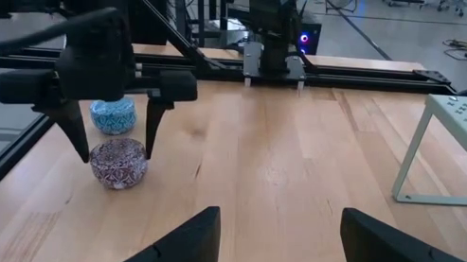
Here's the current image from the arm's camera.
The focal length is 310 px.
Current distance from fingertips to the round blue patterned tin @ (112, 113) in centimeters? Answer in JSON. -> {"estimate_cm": 39.8}
